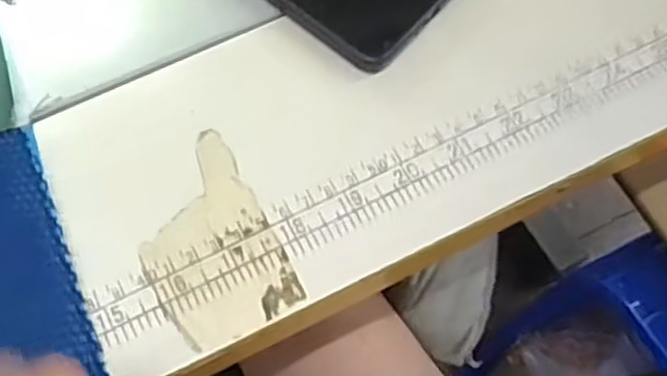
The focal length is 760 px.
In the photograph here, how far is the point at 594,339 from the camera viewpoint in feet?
2.562

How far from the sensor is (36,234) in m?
0.284

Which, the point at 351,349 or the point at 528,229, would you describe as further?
the point at 528,229

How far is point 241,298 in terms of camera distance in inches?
11.37

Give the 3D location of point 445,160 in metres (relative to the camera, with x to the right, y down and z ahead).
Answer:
(0.045, -0.012, 0.317)

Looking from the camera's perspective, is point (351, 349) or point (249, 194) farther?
point (351, 349)

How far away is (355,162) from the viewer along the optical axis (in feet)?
1.031

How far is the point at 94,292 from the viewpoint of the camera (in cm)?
28.3

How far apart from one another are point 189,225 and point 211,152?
0.032m

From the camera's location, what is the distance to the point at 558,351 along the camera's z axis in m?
0.772

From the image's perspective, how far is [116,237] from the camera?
29.3 cm

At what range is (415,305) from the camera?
49.6 cm

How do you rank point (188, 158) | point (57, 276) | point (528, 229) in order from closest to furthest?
point (57, 276) → point (188, 158) → point (528, 229)

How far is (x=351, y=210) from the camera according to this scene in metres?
0.306

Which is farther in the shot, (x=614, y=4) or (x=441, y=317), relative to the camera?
(x=441, y=317)

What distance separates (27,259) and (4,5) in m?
0.120

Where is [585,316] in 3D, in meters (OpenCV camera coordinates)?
(0.251, 0.128, 0.800)

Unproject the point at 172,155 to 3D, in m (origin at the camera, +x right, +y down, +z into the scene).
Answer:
(-0.067, -0.013, 0.308)

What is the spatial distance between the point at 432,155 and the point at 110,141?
0.438ft

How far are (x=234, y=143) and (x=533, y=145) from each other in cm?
12.1

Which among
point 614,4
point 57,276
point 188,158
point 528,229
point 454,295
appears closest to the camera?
point 57,276

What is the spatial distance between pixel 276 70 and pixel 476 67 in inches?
3.42

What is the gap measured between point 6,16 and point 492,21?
8.51 inches
